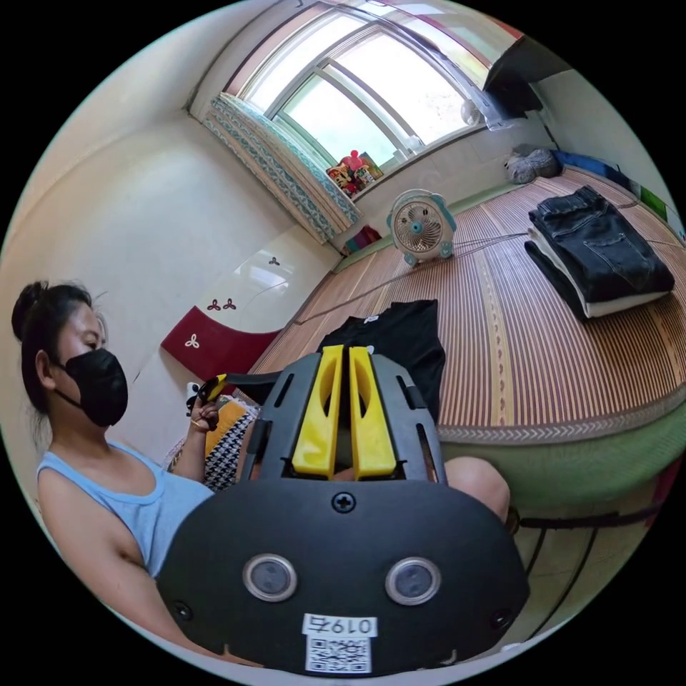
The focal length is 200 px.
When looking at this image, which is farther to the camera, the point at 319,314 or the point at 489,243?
the point at 319,314

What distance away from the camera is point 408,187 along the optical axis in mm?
1959

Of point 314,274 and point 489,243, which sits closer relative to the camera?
point 489,243

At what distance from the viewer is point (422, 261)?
1.34m

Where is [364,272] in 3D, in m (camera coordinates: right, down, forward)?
(0.196, -0.793, 2.040)

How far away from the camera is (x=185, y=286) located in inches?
65.87

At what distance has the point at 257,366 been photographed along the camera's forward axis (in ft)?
6.49

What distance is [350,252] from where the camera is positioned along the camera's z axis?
119.59 inches

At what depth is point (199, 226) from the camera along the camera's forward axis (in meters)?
1.80

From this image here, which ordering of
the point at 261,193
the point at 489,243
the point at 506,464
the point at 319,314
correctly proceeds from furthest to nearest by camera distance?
the point at 261,193 > the point at 319,314 > the point at 489,243 > the point at 506,464

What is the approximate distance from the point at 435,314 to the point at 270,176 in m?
3.25

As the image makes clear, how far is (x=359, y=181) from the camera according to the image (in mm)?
2277

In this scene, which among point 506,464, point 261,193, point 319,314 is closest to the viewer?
point 506,464

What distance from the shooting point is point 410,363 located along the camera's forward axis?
77.2 centimetres

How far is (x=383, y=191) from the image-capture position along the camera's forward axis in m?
2.14

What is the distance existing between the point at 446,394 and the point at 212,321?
2.10m

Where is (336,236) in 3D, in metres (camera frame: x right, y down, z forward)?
(-0.143, -1.697, 2.800)

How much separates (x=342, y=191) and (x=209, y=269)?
2.00 metres

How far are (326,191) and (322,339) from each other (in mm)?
2197

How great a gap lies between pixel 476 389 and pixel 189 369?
2.16 metres

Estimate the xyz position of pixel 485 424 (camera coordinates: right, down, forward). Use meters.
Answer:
(0.373, 0.203, 0.437)

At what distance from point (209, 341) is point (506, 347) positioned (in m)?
2.22
